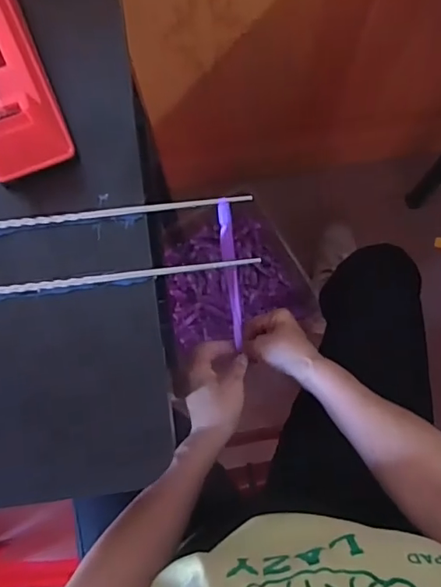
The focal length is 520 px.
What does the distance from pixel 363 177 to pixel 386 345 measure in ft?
2.228

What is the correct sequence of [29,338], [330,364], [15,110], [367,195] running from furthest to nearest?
[367,195], [330,364], [29,338], [15,110]

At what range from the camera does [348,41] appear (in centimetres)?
78.7

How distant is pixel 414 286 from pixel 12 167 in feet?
1.598

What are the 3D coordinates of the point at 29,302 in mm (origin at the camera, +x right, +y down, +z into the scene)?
(-137, 8, 382)

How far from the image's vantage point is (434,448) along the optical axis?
436 mm

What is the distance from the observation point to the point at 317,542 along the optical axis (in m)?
0.353

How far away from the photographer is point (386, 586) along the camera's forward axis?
0.283m

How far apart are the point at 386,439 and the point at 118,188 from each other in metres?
0.323

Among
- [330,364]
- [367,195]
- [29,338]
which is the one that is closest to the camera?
[29,338]

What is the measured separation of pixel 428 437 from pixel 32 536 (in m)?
0.981

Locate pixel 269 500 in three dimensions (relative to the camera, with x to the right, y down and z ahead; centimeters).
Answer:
(5.7, 24.0, 57.3)

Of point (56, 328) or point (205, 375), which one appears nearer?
point (56, 328)

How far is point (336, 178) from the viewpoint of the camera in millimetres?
1237

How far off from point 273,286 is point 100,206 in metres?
0.676

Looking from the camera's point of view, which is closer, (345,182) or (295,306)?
(295,306)

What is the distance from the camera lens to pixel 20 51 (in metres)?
0.371

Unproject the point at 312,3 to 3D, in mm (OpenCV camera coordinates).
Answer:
(123, -379, 718)

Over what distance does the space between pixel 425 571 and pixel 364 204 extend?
1054mm

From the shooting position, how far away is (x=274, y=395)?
101.0cm

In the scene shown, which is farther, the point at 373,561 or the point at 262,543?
the point at 262,543

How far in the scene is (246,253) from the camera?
3.501 feet

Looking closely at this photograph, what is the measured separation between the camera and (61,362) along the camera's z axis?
0.378 metres
